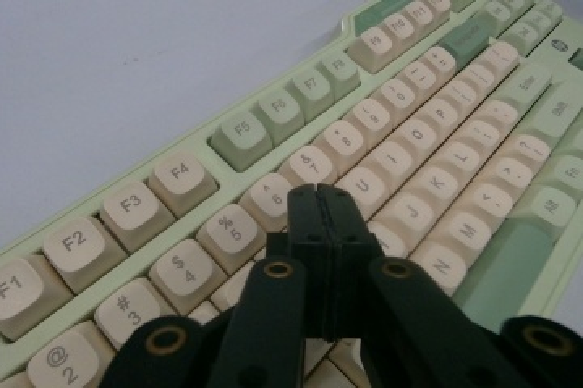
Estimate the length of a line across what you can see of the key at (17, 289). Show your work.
Physical size ≈ 1.8 cm
Edge pixels: (1, 267), (40, 319)
Size in the image = √((40 - 1)² + (319 - 267)²) = 65 px
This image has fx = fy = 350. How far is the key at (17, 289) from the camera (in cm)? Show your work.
Depth = focal length · physical size / size in the image = 350 · 1.8 / 65 = 9.7 cm
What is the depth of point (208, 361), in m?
0.060
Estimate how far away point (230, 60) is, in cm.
21.0
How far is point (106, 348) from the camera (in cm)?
9.5
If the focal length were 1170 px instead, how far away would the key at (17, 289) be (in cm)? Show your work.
Depth = focal length · physical size / size in the image = 1170 · 1.8 / 65 = 32.4 cm
